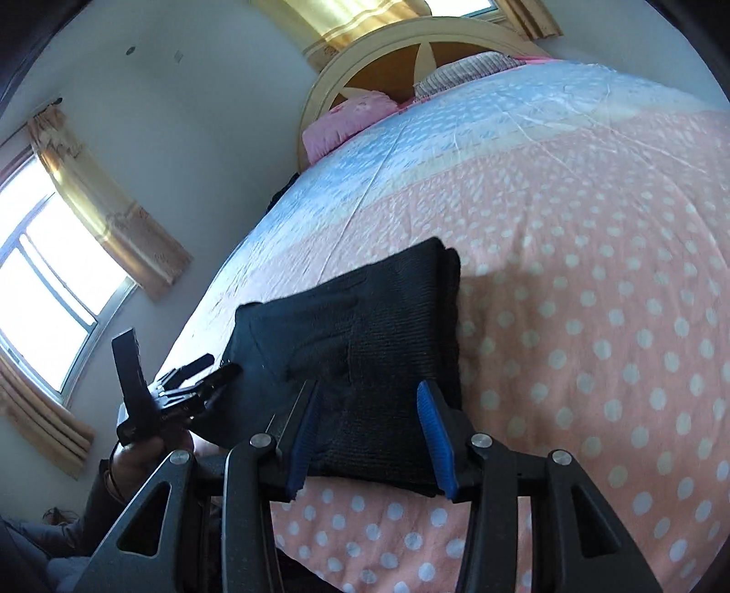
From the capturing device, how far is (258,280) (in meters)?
0.534

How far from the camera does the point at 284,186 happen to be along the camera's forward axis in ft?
6.687

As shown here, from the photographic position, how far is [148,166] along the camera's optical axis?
1.287 meters

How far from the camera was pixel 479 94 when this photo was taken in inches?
24.15

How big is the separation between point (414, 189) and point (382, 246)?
125 mm

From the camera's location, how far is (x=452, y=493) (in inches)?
2.38

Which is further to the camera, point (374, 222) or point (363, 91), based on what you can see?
point (363, 91)

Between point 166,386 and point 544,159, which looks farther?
point 166,386

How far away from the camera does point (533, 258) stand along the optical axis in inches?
6.40

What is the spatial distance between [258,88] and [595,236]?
7.234 feet

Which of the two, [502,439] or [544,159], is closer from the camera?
[502,439]

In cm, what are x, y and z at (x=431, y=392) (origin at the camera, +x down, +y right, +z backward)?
(3.0, 2.4, -10.1)

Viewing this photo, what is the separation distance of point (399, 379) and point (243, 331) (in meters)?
0.212

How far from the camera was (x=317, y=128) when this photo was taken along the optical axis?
127.9 cm

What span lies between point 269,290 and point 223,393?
232 mm

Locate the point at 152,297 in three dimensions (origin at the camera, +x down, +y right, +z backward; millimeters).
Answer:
(-98, -1246, -1284)

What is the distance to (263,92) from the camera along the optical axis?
1433 millimetres
